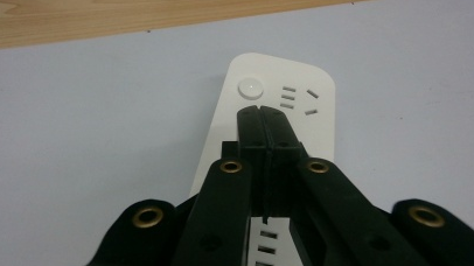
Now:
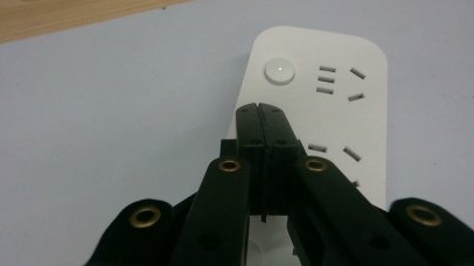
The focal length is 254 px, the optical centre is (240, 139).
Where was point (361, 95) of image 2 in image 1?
[315, 110]
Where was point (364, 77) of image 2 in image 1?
[318, 97]
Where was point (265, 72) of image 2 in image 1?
[239, 89]
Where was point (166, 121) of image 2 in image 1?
[148, 129]
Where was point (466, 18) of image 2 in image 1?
[395, 58]
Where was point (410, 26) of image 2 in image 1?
[355, 60]
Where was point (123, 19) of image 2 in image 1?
[109, 37]
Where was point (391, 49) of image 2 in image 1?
[341, 78]
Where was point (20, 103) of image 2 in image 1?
[1, 107]
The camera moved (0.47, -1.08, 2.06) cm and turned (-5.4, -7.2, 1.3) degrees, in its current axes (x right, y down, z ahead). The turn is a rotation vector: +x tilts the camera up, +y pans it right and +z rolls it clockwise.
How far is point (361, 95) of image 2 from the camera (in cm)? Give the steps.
Match in image 1: (315, 110)
Lens distortion: small
Corrected for the turn = (315, 110) rotated by (5.4, 7.2, -1.3) degrees = (352, 81)
Disparity in y = 81 - 95 = -14 px
Pixels from centre = 81 - 139 = -58 px
Depth = (focal length * move down - pixels from centre * move ahead) / disparity = (254 * (-1.08) - (-58) * 2.06) / (-14) = (-274.32 - (-119.48)) / (-14) = -154.84 / (-14) = 11.1 cm
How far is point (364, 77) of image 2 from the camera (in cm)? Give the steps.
Match in image 1: (318, 97)
Lens distortion: small
Corrected for the turn = (318, 97) rotated by (5.4, 7.2, -1.3) degrees = (355, 67)
Disparity in y = 67 - 77 = -10 px
Pixels from centre = 67 - 139 = -72 px
Depth = (focal length * move down - pixels from centre * move ahead) / disparity = (254 * (-1.08) - (-72) * 2.06) / (-10) = (-274.32 - (-148.32)) / (-10) = -126 / (-10) = 12.6 cm
